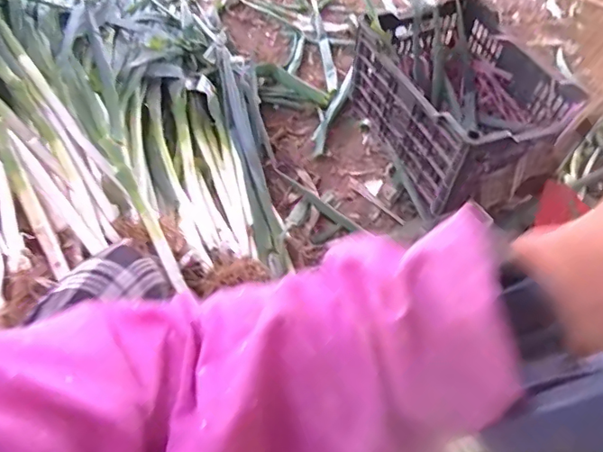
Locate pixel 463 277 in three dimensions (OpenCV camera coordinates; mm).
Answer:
(75, 23, 239)

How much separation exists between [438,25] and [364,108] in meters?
0.274

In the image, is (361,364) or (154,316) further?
(154,316)

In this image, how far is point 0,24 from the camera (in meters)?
0.905

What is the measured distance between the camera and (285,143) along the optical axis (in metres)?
1.236

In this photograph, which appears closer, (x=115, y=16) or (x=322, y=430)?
(x=322, y=430)

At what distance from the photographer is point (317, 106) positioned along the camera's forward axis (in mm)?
1326

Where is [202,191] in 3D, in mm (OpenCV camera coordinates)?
(-211, -75, 1064)

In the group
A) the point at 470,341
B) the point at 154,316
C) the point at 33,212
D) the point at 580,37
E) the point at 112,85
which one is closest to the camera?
the point at 470,341

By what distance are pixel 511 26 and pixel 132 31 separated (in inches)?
46.99

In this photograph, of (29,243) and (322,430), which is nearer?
(322,430)

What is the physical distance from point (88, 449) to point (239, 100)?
1.049 meters

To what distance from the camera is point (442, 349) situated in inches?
9.37

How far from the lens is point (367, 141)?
4.197ft

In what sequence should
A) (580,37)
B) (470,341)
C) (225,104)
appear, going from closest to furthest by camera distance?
(470,341) < (225,104) < (580,37)

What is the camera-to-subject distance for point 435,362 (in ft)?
0.785

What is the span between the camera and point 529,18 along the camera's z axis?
5.456ft

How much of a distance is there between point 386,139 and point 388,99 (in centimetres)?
12.4

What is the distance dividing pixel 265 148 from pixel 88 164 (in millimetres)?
444

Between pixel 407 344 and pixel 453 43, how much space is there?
1.186 meters

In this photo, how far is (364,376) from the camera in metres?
0.247

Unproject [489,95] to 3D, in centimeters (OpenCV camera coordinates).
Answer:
(47.9, -33.4, 127.8)

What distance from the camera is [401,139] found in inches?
46.19
